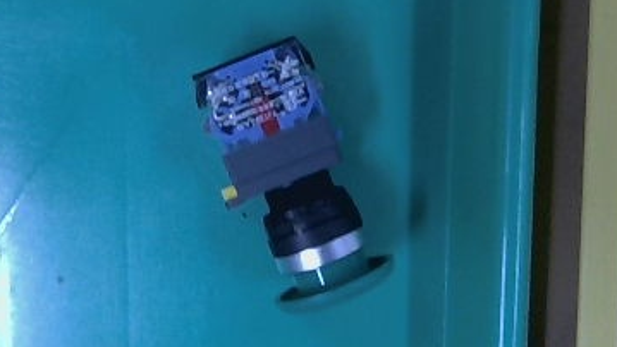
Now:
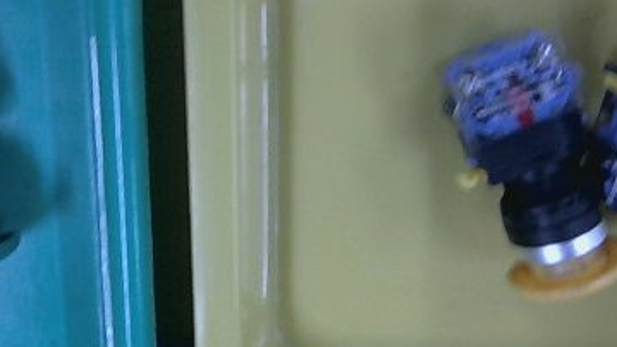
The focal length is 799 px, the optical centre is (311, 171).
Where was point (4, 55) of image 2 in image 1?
[372, 82]
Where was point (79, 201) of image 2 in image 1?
[432, 228]
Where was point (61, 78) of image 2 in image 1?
[425, 103]
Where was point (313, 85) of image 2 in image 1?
out of view
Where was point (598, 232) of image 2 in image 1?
out of view
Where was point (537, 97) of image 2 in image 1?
out of view
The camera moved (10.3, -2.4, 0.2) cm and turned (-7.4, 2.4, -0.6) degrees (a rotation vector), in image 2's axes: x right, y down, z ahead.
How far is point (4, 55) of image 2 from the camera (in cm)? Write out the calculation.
Match in image 1: (372, 82)
Lens distortion: small
With the camera's turn undone = (372, 82) rotated by (7.4, -2.4, 0.6) degrees = (341, -24)
Shift in x = 341 - 4 = 337 px
Pixels from centre = 341 - 311 = 30 px
Depth = (focal length × move right - pixels from centre × move ahead) / shift = (799 × 10.3 - 30 × 0.2) / 337 = (8229.7 - 6) / 337 = 8223.7 / 337 = 24.4 cm
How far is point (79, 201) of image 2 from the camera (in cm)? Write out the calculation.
Match in image 1: (432, 228)
Lens distortion: small
With the camera's turn undone = (432, 228) rotated by (7.4, -2.4, 0.6) degrees = (398, 126)
Shift in x = 398 - 79 = 319 px
Pixels from centre = 398 - 311 = 87 px
Depth = (focal length × move right - pixels from centre × move ahead) / shift = (799 × 10.3 - 87 × 0.2) / 319 = (8229.7 - 17.4) / 319 = 8212.3 / 319 = 25.7 cm
